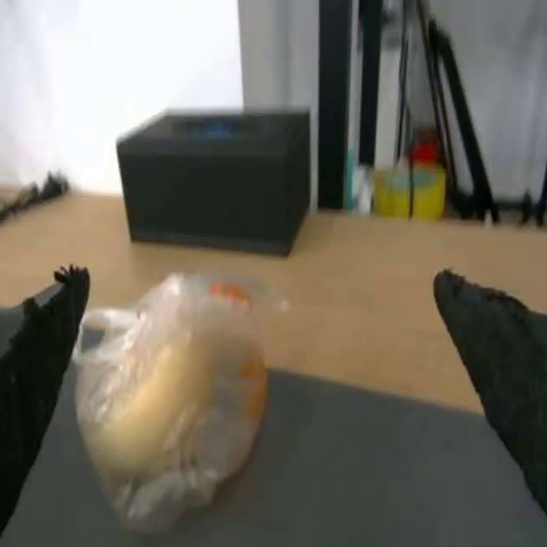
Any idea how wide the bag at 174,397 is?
10.6 centimeters

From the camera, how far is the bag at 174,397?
22.1 centimeters

